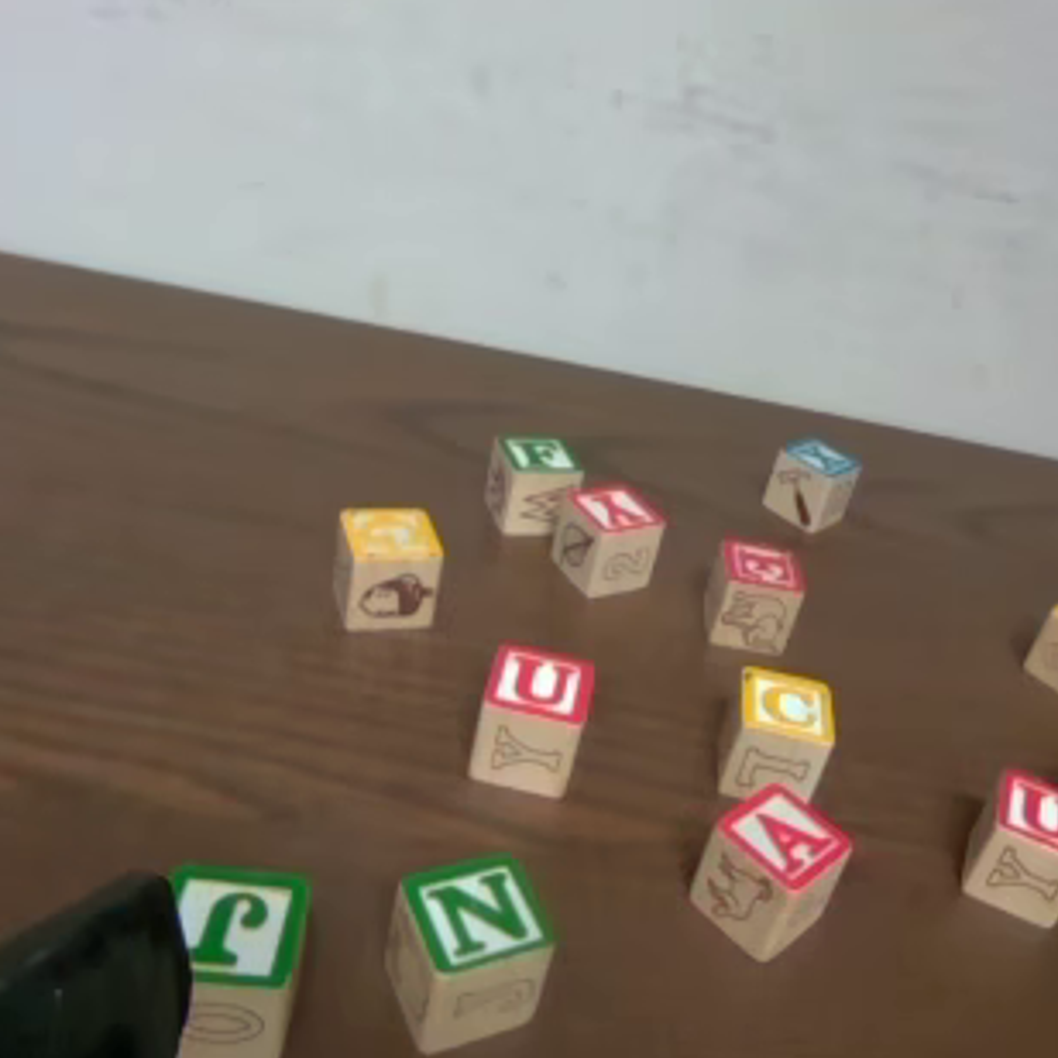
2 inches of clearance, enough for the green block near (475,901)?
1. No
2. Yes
2
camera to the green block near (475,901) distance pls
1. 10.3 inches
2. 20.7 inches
1
